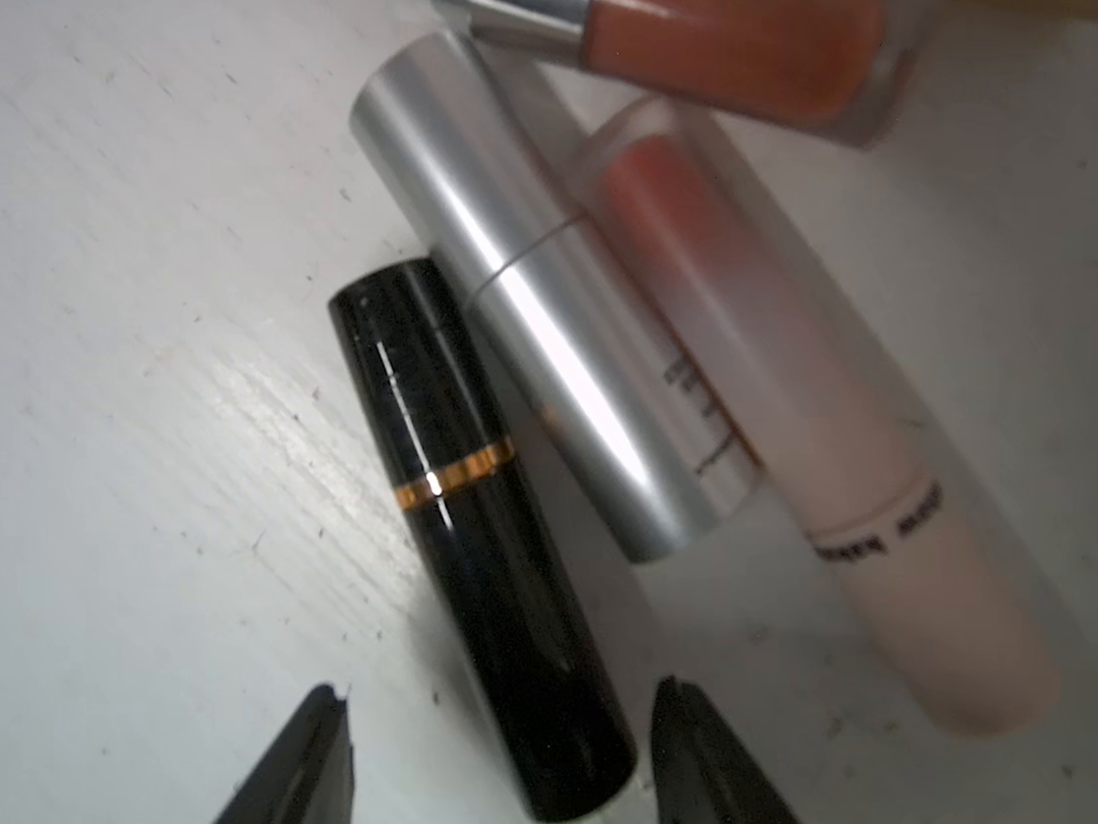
Prompt: To pick up the black lipstick at (470, 535), how wide is it across?
Response: 19 millimetres

Prompt: Compute the depth of the black lipstick at (470, 535) in camera coordinates.
1: 45 millimetres
2: 21 millimetres
3: 98 millimetres
4: 213 millimetres
Response: 3: 98 millimetres

